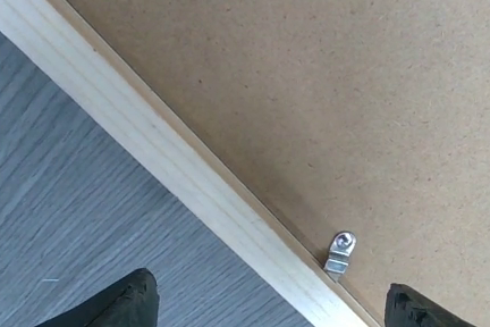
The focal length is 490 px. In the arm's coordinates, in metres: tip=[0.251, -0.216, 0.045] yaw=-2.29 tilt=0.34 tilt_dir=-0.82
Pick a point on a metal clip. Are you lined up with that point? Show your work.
Metal clip: pixel (344, 243)
Spot straight below the gripper: (270, 259)
Offset right in the picture: about 0.025 m
Offset up in the picture: about 0.000 m
Picture right, in the arm's axes = (cos(yaw), sin(yaw)) = (cos(-2.29), sin(-2.29)) = (-0.659, -0.752)
Picture up, in the arm's axes = (-sin(yaw), cos(yaw)) = (0.752, -0.659)
Move = offset right * picture right + offset up * picture up = 0.025 * (-0.659, -0.752) + 0.000 * (0.752, -0.659) = (-0.016, -0.019) m
New position = tip + move = (0.251, -0.216) + (-0.016, -0.019) = (0.235, -0.235) m
Distance to move = sqrt((-0.016)^2 + (-0.019)^2) = 0.025 m
Lined up (within 0.02 m)? 0.025 >= 0.02, so no
